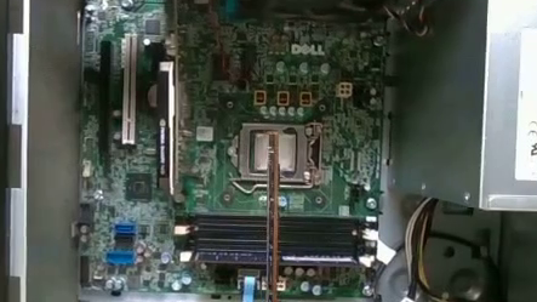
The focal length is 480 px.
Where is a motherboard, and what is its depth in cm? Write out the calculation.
Position in the image: (201, 175)
Endpoints: (82, 140), (381, 154)
Span in the image = sqrt((381 - 82)^2 + (154 - 140)^2) = 299 px
Real span ≈ 24.4 cm
Distance = focal length * real span / span in the image = 480 * 24.4 / 299 = 39.2 cm
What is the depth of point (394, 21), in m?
0.392
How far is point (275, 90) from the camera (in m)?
0.389
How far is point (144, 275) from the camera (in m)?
0.396
